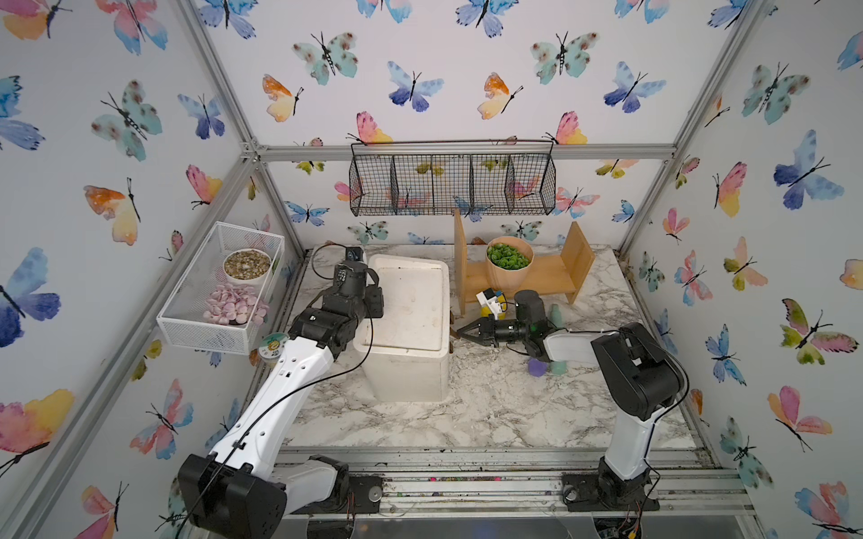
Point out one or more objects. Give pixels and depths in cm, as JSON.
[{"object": "pink petal pile", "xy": [228, 303], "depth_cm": 63.8}, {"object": "white bowl of nuts", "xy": [241, 266], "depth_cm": 73.2}]
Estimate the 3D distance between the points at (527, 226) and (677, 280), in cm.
48.4
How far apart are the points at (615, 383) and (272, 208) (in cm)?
105.5
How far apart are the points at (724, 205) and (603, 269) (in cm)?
41.1
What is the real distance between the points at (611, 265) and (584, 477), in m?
0.71
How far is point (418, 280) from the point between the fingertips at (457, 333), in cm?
17.2
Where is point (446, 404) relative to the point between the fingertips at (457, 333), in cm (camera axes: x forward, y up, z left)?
1.4, -18.6, 2.8
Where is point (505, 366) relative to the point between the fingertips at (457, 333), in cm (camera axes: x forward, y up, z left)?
7.9, -10.4, -14.0
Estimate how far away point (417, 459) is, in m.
0.82
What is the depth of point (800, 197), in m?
0.63
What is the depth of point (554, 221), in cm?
118.9
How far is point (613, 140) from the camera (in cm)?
95.9
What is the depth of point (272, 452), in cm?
42.0
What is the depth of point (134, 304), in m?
0.60
